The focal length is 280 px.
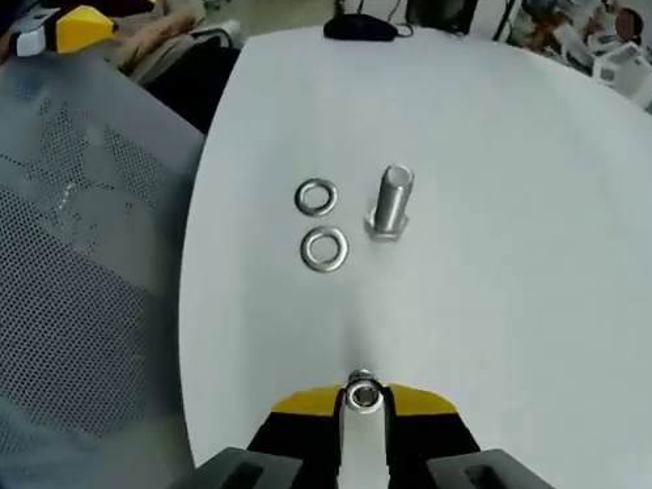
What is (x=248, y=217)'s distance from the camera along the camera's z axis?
23.2 centimetres

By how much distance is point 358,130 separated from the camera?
10.32 inches

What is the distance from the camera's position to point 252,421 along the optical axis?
0.170 metres

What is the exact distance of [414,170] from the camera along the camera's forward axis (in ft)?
0.785

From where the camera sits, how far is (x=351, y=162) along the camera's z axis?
246 millimetres

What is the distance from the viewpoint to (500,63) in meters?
0.324

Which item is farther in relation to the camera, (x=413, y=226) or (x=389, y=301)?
(x=413, y=226)

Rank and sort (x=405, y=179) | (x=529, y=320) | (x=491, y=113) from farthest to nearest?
(x=491, y=113) → (x=529, y=320) → (x=405, y=179)

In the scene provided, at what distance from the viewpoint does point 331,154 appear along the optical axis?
251 millimetres

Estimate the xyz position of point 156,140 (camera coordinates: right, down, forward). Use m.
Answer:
(-0.173, -0.107, 0.228)

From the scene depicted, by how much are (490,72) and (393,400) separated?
17.77 inches

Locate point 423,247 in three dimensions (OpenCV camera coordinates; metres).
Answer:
(0.077, 0.002, 0.211)

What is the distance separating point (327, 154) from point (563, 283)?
0.844 ft

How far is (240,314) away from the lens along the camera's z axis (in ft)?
0.660

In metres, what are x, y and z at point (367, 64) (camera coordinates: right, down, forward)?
(0.048, -0.242, 0.312)

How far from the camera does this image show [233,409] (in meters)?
0.174

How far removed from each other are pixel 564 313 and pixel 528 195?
124mm

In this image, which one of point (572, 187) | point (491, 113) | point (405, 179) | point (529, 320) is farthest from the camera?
point (491, 113)

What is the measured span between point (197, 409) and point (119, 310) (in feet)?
0.346

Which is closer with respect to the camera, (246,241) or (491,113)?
(246,241)

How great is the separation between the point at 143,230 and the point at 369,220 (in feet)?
0.675

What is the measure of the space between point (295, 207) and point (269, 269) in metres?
0.057
